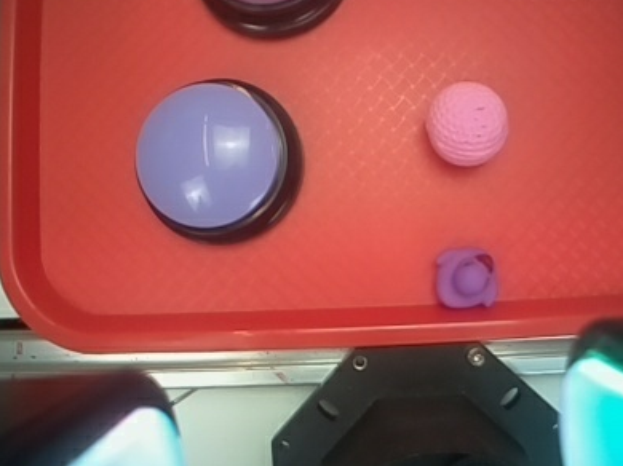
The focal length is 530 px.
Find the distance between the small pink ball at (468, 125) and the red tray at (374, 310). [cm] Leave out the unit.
10.9
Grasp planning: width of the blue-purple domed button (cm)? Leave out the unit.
7.6
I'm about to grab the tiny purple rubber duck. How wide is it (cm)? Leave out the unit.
3.2
